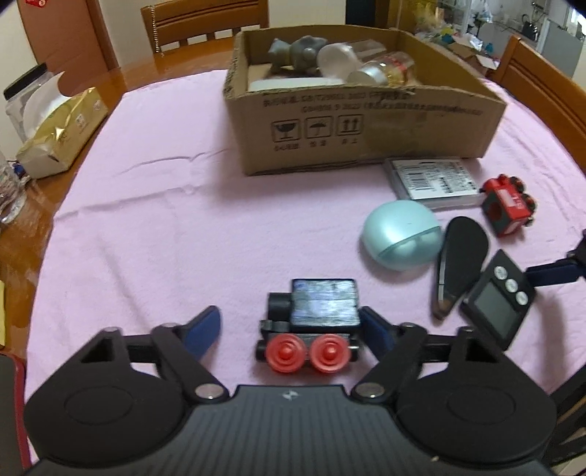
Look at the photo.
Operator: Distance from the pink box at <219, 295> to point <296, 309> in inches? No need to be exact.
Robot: Pink box not found
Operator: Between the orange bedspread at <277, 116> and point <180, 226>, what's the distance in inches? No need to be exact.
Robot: Not found
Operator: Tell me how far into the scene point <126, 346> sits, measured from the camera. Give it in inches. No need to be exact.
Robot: 3 inches
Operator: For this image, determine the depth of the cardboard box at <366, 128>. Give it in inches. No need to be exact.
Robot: 7 inches
